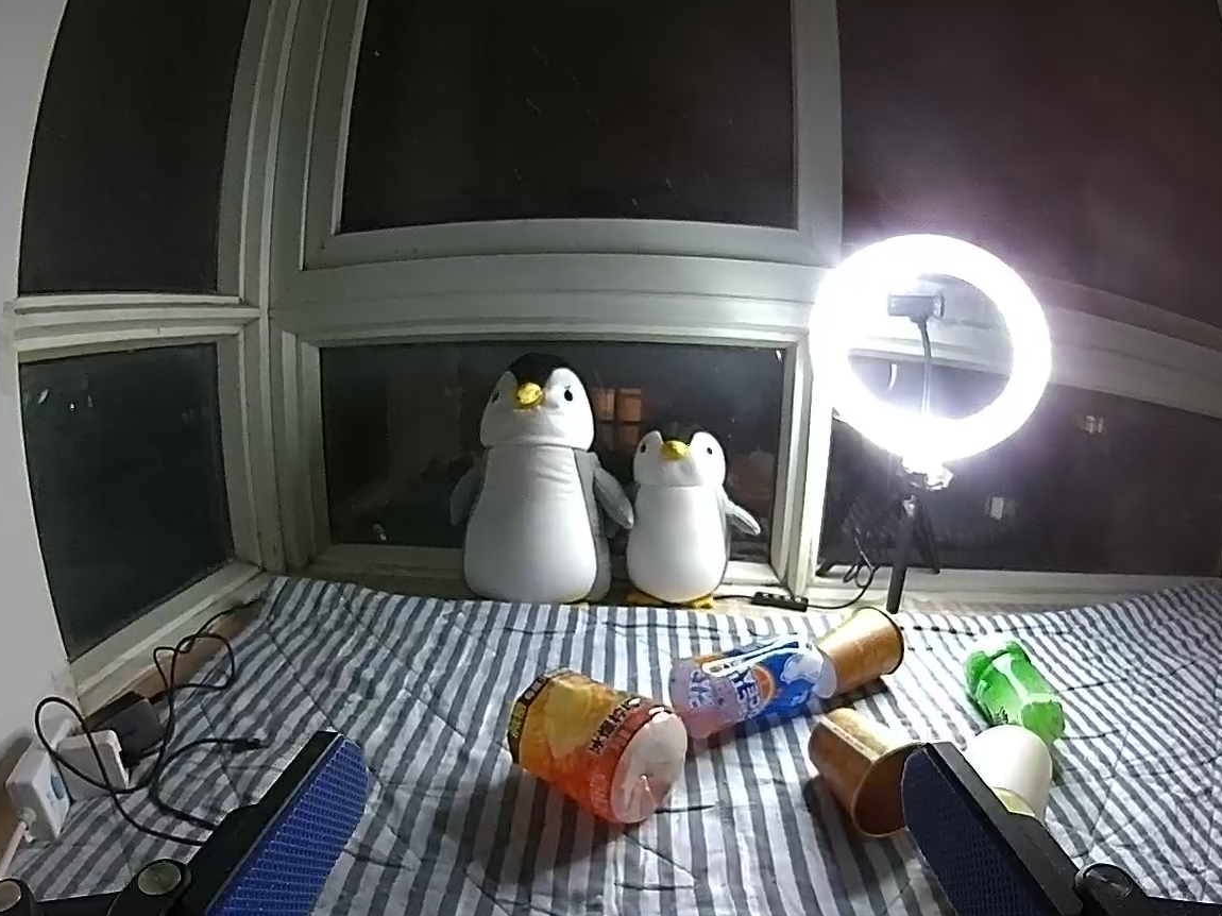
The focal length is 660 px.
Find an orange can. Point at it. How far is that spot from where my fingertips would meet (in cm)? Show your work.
Where the fingertips would meet: at (634, 714), depth ≈ 13.1 cm
Orange can: at (598, 743), depth ≈ 39.4 cm
Forward = object depth - fingertip depth = 39.4 - 13.1 = 26.3 cm
Right of the fingertips ≈ -2.2 cm
Down from the fingertips ≈ 8.9 cm
Total distance = √(forward² + right² + down²) = √(26.3² + (-2.2)² + 8.9²) = 27.9 cm
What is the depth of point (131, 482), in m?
0.60
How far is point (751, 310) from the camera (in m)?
0.75
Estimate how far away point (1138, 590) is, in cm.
85.3
